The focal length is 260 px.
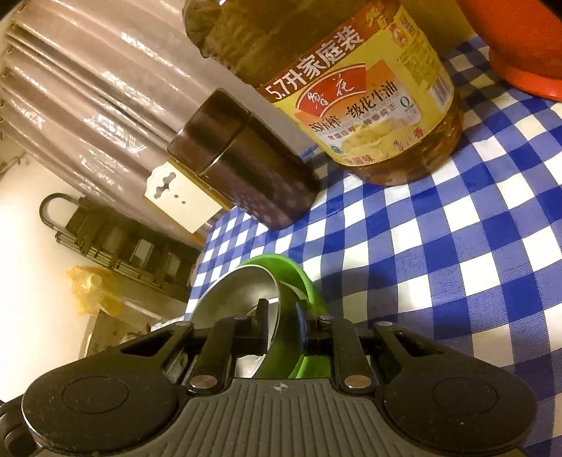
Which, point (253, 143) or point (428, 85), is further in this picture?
point (253, 143)

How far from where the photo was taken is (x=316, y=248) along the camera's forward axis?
302mm

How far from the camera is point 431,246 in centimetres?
19.0

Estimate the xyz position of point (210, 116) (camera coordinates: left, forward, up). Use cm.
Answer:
(8.1, 27.3, 14.7)

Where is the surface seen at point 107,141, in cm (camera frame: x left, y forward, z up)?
(111.9, 133.8, 65.4)

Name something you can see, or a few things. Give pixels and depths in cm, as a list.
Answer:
- steel bowl (242, 292): 21.5 cm
- green bowl (299, 278): 16.9 cm

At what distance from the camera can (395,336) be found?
3.10 inches

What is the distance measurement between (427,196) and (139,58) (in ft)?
4.798

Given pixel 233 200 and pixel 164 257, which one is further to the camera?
pixel 164 257

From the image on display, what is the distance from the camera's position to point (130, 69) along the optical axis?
1.001m

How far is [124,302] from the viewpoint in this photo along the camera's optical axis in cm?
165.6

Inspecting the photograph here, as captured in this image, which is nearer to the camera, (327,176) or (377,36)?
(377,36)

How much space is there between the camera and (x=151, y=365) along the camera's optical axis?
59 mm

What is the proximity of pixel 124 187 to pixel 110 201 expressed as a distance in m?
0.299

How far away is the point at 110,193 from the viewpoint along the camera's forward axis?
5.678ft

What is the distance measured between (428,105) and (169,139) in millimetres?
1453

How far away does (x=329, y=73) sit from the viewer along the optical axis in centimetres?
16.1

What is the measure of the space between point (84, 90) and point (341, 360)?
1780 millimetres
